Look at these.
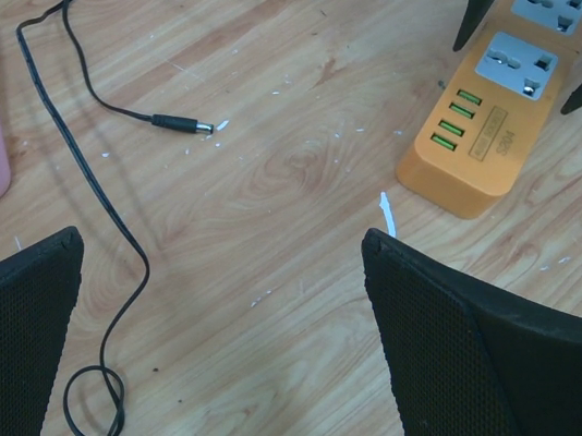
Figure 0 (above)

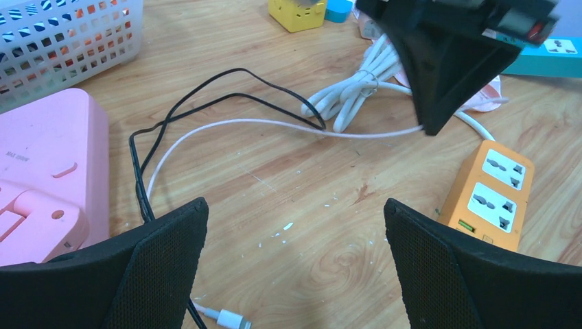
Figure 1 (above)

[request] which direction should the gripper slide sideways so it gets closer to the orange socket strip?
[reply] Right
